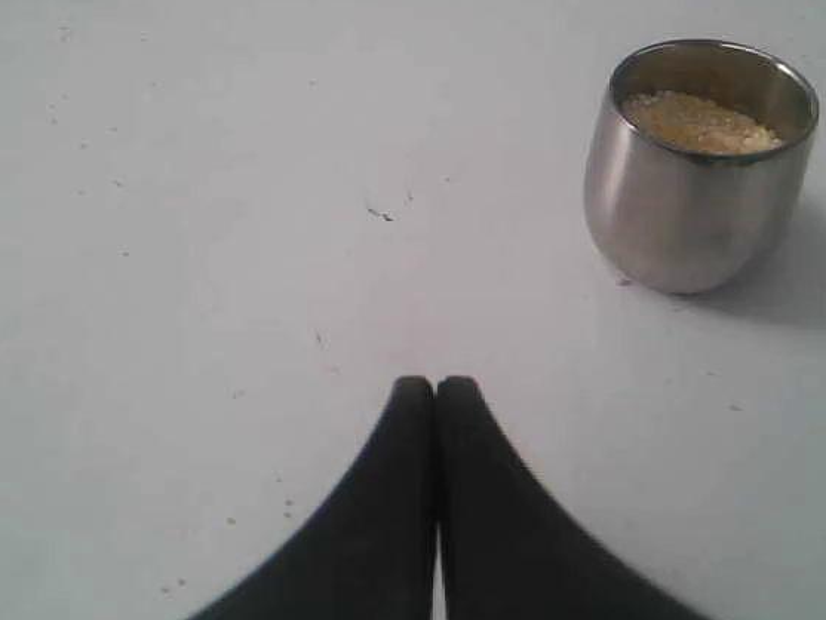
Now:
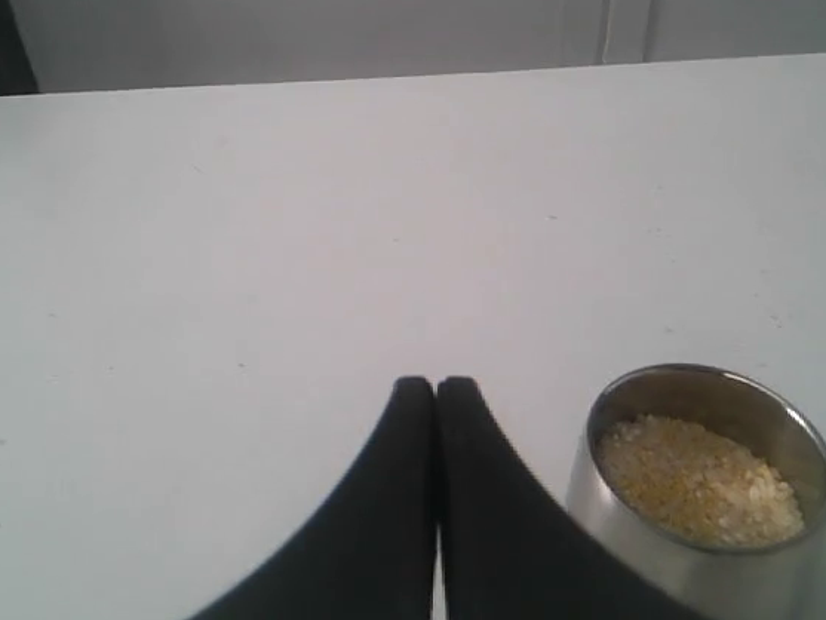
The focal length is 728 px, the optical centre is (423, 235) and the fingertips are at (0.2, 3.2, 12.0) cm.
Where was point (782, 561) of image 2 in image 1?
[760, 169]
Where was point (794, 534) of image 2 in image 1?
[772, 148]
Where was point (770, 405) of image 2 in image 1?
[761, 65]
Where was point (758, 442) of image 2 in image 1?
[759, 110]
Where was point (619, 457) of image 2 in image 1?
[636, 112]
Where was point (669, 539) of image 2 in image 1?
[672, 150]
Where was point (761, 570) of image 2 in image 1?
[744, 180]
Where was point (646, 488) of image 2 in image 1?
[656, 134]
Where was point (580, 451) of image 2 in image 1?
[604, 104]
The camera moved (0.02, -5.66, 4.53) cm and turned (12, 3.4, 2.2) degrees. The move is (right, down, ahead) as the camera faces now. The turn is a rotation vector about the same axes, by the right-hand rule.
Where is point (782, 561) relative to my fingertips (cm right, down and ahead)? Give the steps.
In image 1: (760, 169)
Lens distortion: small
Corrected for the turn = (760, 169) rotated by (-12, -3.4, -2.2) degrees = (709, 310)
Shift in y = 310 - 561 = -251 px
Pixels from centre = 310 - 235 = 75 px
Depth = (focal length * move down - pixels from centre * move ahead) / shift = (728 * (-5.66) - 75 * 4.53) / (-251) = (-4120.48 - 339.75) / (-251) = -4460.23 / (-251) = 17.8 cm
Right of the camera = (x - centre x) * depth / focal length = (782 - 423) * 17.8 / 728 = 8.8 cm
Down from the camera = (y - centre y) * depth / focal length = (561 - 235) * 17.8 / 728 = 8.0 cm
From the fingertips = (right, down, depth) - fingertips = (8.8, 8.0, 17.8) - (0.2, 3.2, 12.0) = (8.6, 4.8, 5.8) cm
Between the fingers? no
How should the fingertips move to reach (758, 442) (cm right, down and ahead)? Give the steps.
In image 1: (759, 110)
Lens distortion: small
Corrected for the turn = (759, 110) rotated by (-12, -3.4, -2.2) degrees = (701, 253)
Shift in y = 253 - 442 = -189 px
Pixels from centre = 253 - 235 = 18 px
Depth = (focal length * move down - pixels from centre * move ahead) / shift = (728 * (-5.66) - 18 * 4.53) / (-189) = (-4120.48 - 81.54) / (-189) = -4202.02 / (-189) = 22.2 cm
Right of the camera: about 10.1 cm
Down from the camera: about 6.2 cm
From the fingertips = (right, down, depth) - fingertips = (10.1, 6.2, 22.2) - (0.2, 3.2, 12.0) = (9.9, 3.0, 10.2) cm
Between the fingers? no
